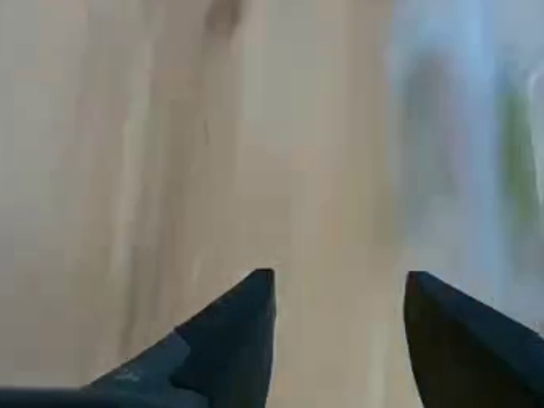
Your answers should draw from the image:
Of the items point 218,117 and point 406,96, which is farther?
point 406,96

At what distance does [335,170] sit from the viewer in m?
0.243

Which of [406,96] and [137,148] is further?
[406,96]

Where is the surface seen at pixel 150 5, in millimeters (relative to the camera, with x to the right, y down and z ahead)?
(-46, -76, 198)

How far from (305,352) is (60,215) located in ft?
0.382

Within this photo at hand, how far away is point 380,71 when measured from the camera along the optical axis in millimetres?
266

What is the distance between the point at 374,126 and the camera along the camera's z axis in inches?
10.23

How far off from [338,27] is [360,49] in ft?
0.055

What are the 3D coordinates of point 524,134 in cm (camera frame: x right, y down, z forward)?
(17.2, -4.7, 33.9)

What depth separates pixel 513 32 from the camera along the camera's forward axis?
0.340 metres

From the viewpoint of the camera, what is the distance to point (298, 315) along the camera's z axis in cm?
22.3

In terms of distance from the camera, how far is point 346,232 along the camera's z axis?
0.244m

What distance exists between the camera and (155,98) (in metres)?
0.196

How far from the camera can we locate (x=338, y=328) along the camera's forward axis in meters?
0.236

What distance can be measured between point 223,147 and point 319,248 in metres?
0.064

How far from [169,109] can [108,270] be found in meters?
0.065

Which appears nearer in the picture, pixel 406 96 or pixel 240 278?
pixel 240 278

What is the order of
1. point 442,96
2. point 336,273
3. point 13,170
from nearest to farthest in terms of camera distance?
1. point 13,170
2. point 336,273
3. point 442,96

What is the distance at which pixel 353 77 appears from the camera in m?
0.255

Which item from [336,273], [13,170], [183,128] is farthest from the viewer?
[336,273]

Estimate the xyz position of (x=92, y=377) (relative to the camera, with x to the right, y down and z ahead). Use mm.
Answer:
(-60, 58, 174)

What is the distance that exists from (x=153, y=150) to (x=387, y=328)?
0.144 metres

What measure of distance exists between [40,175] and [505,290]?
0.889ft
